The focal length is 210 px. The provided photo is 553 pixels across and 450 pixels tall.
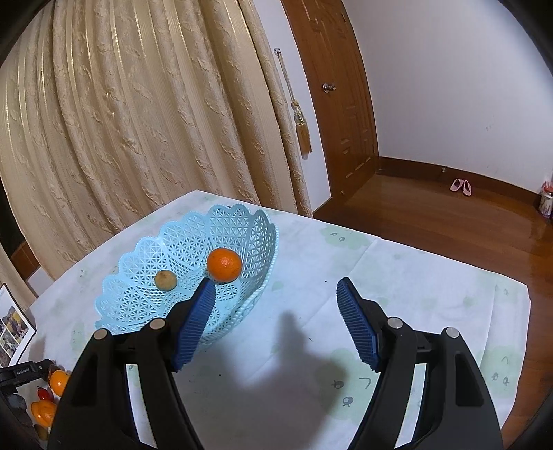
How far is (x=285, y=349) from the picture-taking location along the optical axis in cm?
14.7

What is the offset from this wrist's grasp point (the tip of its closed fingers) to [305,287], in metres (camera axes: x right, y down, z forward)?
(0.029, 0.021, 0.067)

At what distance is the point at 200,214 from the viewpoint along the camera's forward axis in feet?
0.920

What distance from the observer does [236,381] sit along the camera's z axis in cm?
13.0

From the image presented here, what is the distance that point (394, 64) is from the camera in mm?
1348

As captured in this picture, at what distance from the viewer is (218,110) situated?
709mm

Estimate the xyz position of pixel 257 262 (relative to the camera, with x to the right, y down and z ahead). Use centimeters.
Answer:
(-1.7, 3.7, 21.7)

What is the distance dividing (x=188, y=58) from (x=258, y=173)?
0.596 meters

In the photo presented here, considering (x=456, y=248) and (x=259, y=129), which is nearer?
(x=259, y=129)

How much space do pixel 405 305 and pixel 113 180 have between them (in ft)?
2.803

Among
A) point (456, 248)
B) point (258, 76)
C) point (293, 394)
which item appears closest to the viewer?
point (293, 394)

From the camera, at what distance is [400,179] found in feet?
6.320

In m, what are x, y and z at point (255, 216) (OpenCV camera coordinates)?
(-0.021, -0.012, 0.235)

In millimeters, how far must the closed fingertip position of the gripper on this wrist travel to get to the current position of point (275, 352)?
64

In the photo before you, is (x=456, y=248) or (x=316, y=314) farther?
(x=456, y=248)

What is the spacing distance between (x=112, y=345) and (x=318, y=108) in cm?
152.4

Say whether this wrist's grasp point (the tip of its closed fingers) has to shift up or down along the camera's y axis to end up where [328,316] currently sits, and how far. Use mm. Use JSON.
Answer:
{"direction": "down", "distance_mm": 38}

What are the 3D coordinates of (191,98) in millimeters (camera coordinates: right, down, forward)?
(-306, -478, 642)

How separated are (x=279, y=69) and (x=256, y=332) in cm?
126.2

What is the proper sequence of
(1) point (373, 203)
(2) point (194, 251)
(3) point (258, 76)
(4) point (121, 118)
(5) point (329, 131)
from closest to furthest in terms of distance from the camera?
(2) point (194, 251), (4) point (121, 118), (3) point (258, 76), (5) point (329, 131), (1) point (373, 203)

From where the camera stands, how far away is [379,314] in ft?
0.257

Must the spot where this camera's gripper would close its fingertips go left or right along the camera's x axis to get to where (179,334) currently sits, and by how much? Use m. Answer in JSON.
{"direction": "left", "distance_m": 0.038}

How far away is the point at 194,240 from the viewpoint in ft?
0.914

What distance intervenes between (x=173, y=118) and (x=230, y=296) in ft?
2.387

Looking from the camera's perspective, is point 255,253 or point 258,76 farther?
point 258,76

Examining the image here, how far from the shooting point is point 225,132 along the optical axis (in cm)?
75.9

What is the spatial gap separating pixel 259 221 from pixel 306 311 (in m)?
0.105
